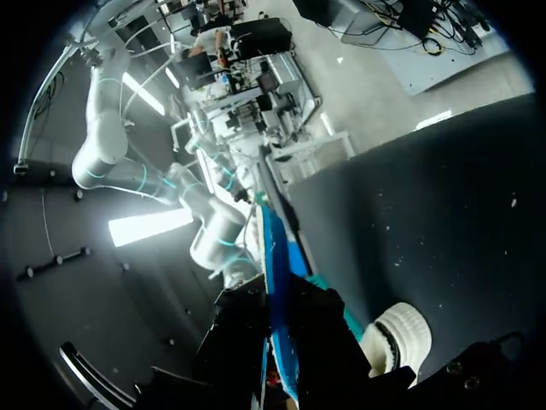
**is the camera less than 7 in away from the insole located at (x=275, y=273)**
Yes

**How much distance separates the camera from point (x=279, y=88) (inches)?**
Approx. 58.4 in

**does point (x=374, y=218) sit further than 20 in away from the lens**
No

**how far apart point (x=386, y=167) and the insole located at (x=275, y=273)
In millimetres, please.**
Approx. 119 mm

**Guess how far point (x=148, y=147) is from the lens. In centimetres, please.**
Approx. 311.1 cm

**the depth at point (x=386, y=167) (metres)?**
Approx. 0.127 m

